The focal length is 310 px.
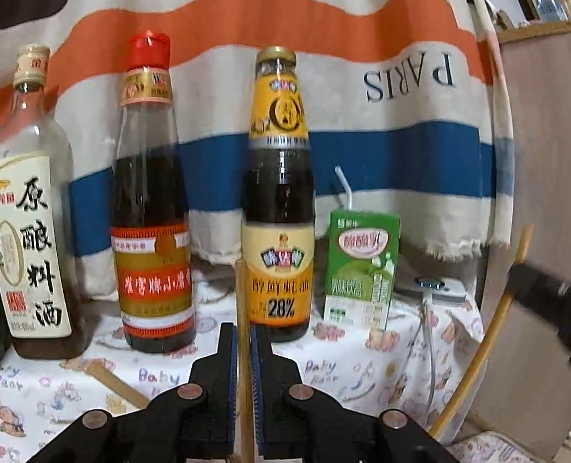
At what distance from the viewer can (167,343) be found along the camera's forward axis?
215 millimetres

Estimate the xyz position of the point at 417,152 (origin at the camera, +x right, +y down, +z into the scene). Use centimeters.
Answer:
(12.7, -7.6, 26.5)

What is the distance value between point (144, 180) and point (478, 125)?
11.51 inches

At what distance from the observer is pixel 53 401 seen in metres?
0.15

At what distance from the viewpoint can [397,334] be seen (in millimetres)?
284

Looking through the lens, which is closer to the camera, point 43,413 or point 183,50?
point 43,413

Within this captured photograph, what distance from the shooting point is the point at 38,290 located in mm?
165

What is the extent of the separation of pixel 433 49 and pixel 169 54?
0.746 ft

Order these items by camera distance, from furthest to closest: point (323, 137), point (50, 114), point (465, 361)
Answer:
point (465, 361) > point (323, 137) > point (50, 114)

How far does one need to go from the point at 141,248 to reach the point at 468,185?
0.897 feet

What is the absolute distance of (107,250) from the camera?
0.22 meters

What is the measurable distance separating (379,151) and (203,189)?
0.619 ft

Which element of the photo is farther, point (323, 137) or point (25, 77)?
point (323, 137)

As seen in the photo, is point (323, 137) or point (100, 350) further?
point (323, 137)

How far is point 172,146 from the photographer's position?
214 millimetres

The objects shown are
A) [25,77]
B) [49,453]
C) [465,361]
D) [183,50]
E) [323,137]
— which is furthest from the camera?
[465,361]

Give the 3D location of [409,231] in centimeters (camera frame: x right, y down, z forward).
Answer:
(12.7, -0.1, 29.3)

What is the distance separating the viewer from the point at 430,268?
403 millimetres

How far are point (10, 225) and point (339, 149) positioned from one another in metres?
0.30

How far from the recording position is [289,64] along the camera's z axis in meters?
0.23

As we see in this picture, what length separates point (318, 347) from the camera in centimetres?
24.6

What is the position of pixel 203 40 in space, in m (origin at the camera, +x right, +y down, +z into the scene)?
(-0.064, -0.168, 0.220)

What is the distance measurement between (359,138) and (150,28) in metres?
0.23
